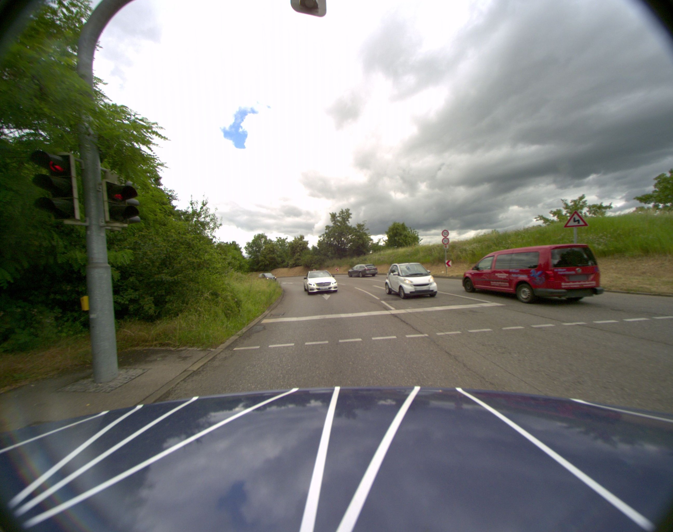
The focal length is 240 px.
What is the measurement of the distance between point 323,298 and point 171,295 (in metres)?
8.03

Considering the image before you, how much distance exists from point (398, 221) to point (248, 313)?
41.4 m

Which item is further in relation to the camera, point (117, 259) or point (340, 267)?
point (340, 267)

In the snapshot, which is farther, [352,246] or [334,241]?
[334,241]

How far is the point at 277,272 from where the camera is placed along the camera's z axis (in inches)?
2156

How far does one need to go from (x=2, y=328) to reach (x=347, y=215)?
4506cm

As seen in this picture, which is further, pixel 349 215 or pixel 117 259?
pixel 349 215

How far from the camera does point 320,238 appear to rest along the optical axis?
4884 centimetres

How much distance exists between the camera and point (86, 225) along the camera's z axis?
3.18m

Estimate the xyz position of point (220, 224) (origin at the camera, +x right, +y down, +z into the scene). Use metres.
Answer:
(-4.72, -1.79, 9.50)

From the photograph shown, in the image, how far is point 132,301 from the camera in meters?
5.15

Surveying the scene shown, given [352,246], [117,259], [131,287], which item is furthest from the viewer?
[352,246]

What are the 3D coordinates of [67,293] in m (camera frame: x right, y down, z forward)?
(-5.25, 0.49, 4.59)

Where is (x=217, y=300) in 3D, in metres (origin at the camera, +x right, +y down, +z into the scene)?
(-3.41, 0.91, 6.72)

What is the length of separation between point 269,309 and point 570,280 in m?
9.50

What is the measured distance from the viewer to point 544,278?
6.83 metres

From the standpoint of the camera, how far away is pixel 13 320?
3.80 metres

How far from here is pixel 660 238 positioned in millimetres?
11105

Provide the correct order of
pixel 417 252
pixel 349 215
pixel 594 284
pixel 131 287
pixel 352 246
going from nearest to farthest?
pixel 131 287
pixel 594 284
pixel 417 252
pixel 352 246
pixel 349 215

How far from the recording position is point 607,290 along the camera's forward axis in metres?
5.77

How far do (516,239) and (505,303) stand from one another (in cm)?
1320

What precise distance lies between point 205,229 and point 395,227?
132 ft

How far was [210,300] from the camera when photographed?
22.2 ft
